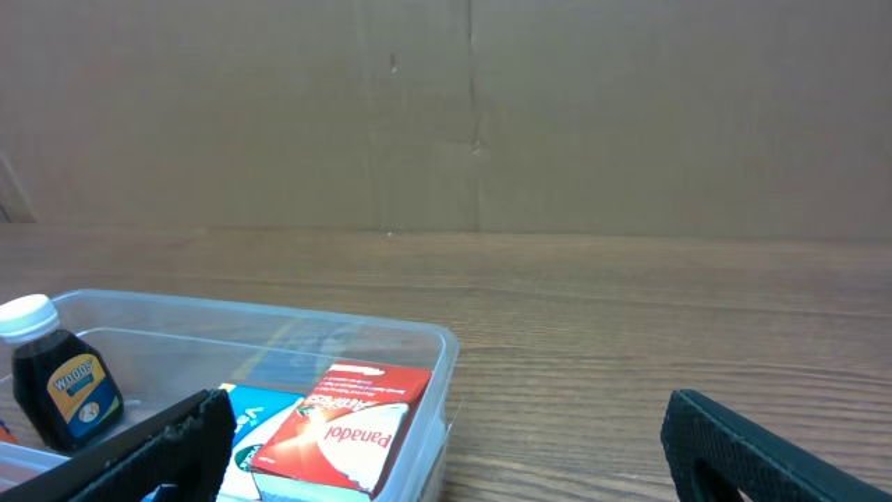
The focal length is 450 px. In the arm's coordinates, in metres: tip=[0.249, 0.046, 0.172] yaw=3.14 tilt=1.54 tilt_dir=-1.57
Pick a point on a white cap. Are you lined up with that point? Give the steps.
White cap: pixel (29, 315)
Going straight down, the gripper lands: below the image
Offset right in the image: about -0.279 m
Offset up in the image: about 0.176 m
Image right, in the arm's axes = (cos(yaw), sin(yaw)) = (cos(3.14), sin(3.14)) = (-1.000, 0.002)
Image up, in the arm's axes = (-sin(yaw), cos(yaw)) = (-0.002, -1.000)
Move = offset right * image right + offset up * image up = -0.279 * (-1.000, 0.002) + 0.176 * (-0.002, -1.000) = (0.279, -0.177) m
Goal = tip + move = (0.249, 0.046) + (0.279, -0.177) = (0.528, -0.131) m
Length of the move = sqrt(0.279^2 + (-0.177)^2) = 0.330 m
Lined up (within 0.02 m)? 0.330 >= 0.02, so no
